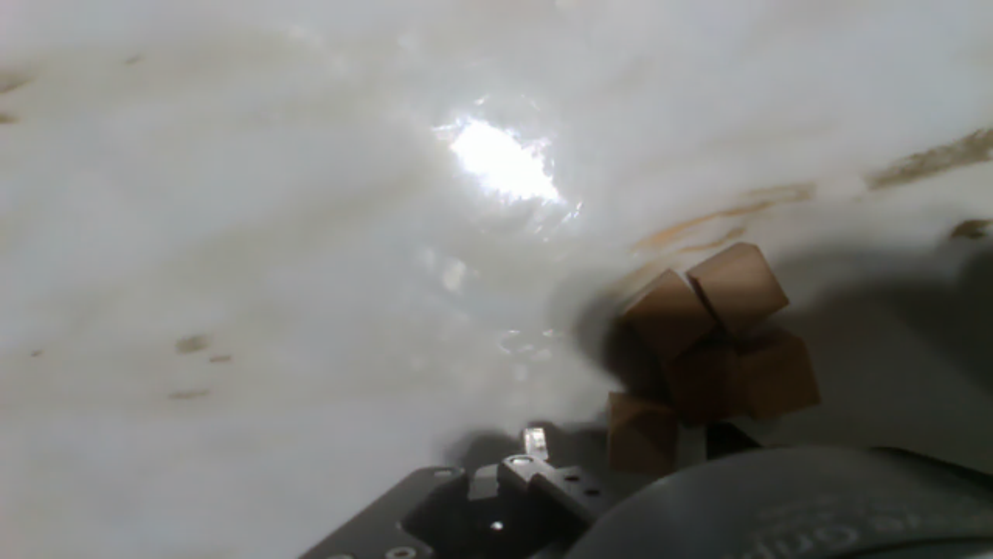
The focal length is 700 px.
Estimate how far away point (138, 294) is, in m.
0.235
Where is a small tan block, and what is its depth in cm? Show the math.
Pixel: (733, 278)
Opposite edges: (718, 253), (758, 323)
Size in the image = √((758 - 718)² + (323 - 253)²) = 81 px
Real size ≈ 2.4 cm
Depth = focal length × real size / size in the image = 700 × 2.4 / 81 = 20.7 cm
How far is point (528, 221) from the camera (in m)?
0.225
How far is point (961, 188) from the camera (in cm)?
21.5
